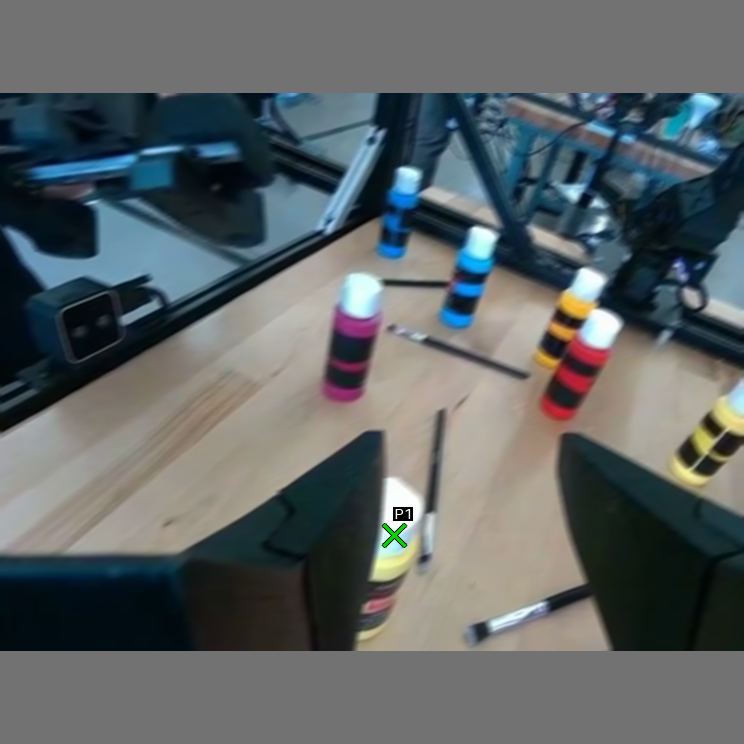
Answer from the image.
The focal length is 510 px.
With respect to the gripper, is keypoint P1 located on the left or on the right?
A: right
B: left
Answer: B
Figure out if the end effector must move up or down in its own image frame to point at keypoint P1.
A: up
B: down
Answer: B
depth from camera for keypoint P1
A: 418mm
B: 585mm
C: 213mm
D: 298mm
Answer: C
